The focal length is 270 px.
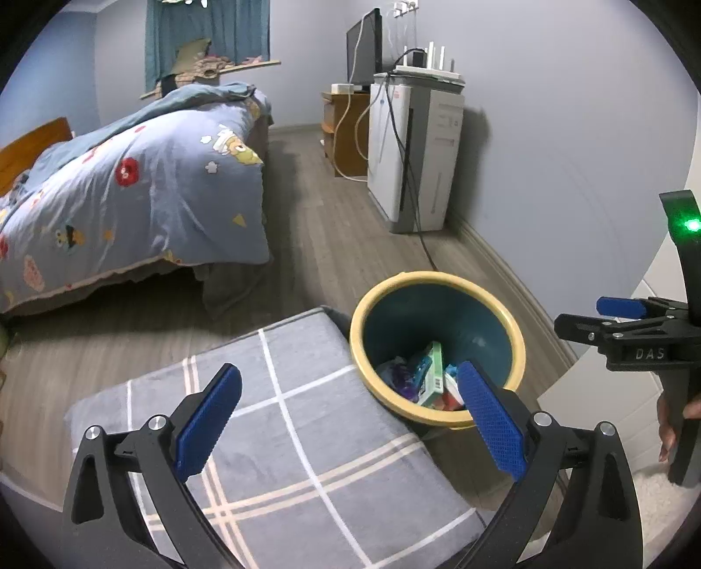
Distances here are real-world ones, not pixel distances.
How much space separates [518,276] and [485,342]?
1.474 feet

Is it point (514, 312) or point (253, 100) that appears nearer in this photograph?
point (514, 312)

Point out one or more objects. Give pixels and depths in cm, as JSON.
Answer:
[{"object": "grey checked cushion", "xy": [272, 420], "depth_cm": 29.9}]

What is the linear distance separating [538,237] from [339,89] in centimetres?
119.9

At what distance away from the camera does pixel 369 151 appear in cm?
110.8

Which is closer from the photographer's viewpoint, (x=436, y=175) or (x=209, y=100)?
(x=209, y=100)

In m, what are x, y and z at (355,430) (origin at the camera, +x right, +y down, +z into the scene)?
(0.006, 0.170, 0.292)

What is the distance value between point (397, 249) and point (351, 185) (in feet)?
2.03

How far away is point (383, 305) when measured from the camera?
17.01 inches

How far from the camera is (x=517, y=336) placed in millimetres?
349

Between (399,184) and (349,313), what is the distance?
499mm

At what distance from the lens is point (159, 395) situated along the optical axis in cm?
30.2

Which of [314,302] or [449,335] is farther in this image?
[314,302]

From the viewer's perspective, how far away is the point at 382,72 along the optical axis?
3.179 feet

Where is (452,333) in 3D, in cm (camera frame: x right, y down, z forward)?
(19.9, 8.8, 49.9)

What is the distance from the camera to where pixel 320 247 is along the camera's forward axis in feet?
3.15

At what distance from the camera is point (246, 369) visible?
350 millimetres

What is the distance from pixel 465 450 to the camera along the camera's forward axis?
1.490ft
